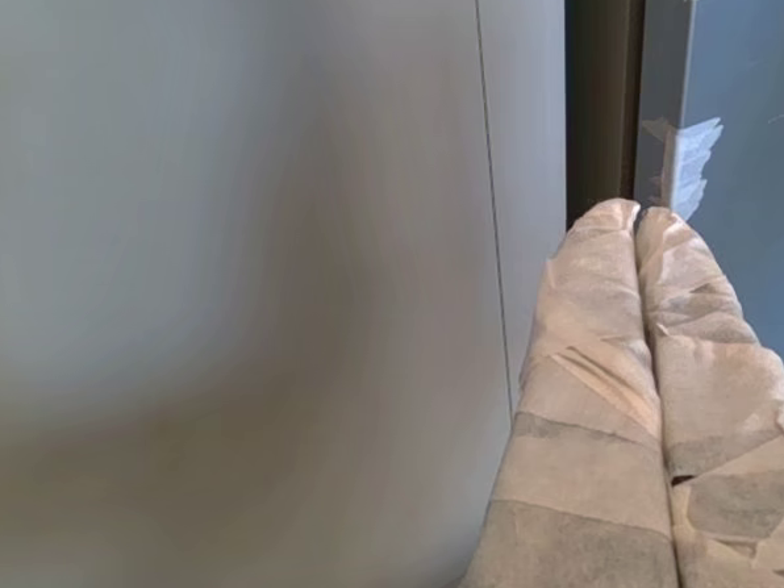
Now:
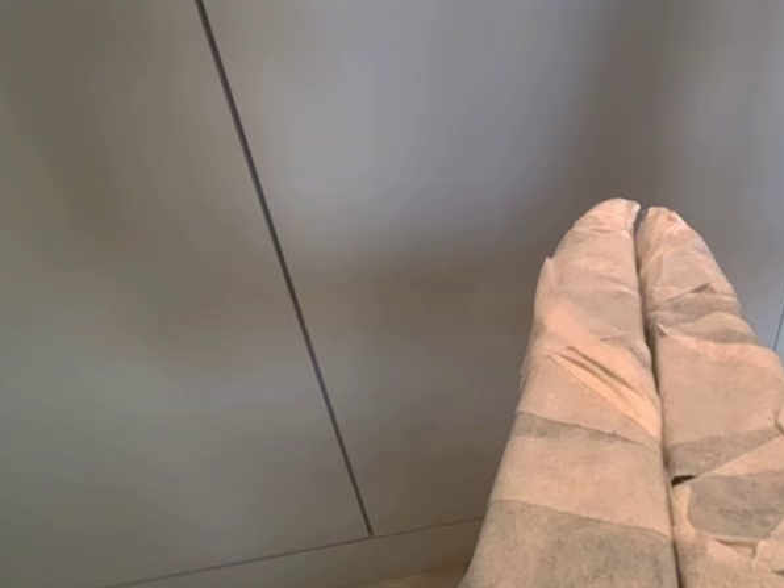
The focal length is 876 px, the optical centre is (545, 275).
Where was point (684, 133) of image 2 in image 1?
[332, 257]
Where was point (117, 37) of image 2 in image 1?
out of view
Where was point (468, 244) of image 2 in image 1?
[105, 454]
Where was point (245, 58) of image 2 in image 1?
out of view
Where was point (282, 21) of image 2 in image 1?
out of view
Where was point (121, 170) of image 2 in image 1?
out of view
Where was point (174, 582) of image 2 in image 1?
out of view
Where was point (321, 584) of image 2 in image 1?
out of view
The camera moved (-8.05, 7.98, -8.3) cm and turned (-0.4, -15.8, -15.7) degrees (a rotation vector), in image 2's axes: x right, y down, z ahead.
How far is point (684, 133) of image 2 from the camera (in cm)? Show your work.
Match in image 1: (332, 257)
Lens distortion: small
Without the rotation = (332, 257) rotated by (0.4, 15.8, 15.7) degrees = (588, 229)
Parallax in x = 588 − 684 = -96 px
Pixels from centre = 588 − 545 = 43 px
Depth = (focal length × move right − pixels from centre × move ahead) ÷ parallax = (876 × (-8.05) − 43 × (-8.3)) ÷ (-96) = (-7051.8 − (-356.9)) ÷ (-96) = -6694.9 ÷ (-96) = 69.7 cm
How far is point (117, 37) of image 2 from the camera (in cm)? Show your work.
Match in image 1: out of view, so can't triangulate
Depth ≈ 53.5 cm
